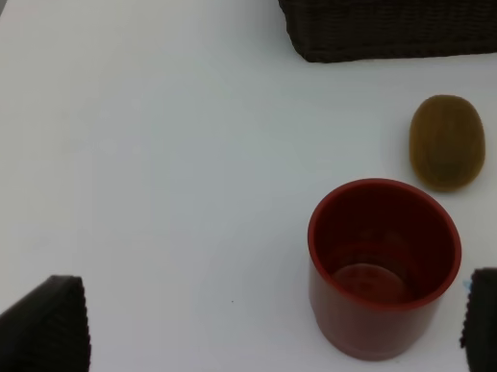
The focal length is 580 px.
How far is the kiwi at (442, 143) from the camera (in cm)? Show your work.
True span ≈ 5.5 cm
Endpoints: (409, 143), (484, 143)
Span in pixels = 484 - 409 = 75 px
Distance from the camera = focal length * true span / span in pixels = 580 * 5.5 / 75 = 42.5 cm
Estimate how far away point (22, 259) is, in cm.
42.7
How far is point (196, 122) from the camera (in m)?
0.51
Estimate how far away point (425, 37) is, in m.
0.52
